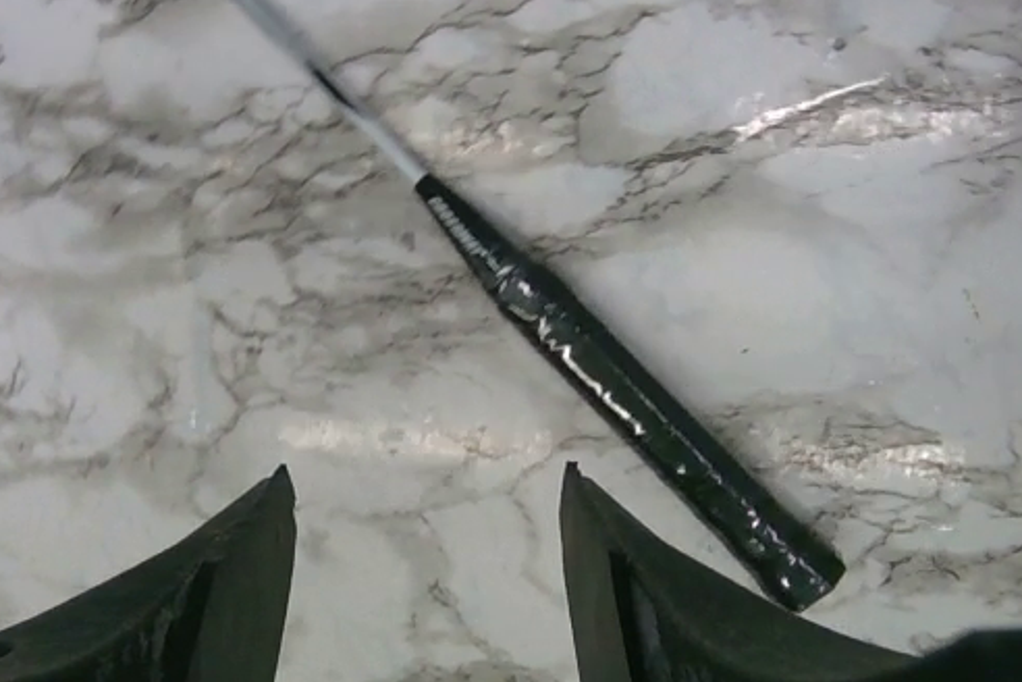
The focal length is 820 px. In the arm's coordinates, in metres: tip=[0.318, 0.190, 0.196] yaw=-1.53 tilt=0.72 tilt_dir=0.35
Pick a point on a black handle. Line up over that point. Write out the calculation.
Black handle: pixel (622, 387)
Going straight down, the gripper lands at: (552, 363)
Gap right in the picture ≈ 0.025 m
Gap up in the picture ≈ -0.008 m
Picture right, in the arm's axes = (cos(yaw), sin(yaw)) = (cos(-1.53), sin(-1.53)) = (0.041, -0.999)
Picture up, in the arm's axes = (-sin(yaw), cos(yaw)) = (0.999, 0.041)
Move = gap right × picture right + gap up × picture up = 0.025 × (0.041, -0.999) + (-0.008) × (0.999, 0.041) = (-0.007, -0.025) m
Target = tip + move = (0.318, 0.190) + (-0.007, -0.025) = (0.311, 0.165) m
Distance to move = √((-0.007)² + (-0.025)²) = 0.026 m
Lined up before moving (within 0.02 m)? 0.026 ≥ 0.02, so no
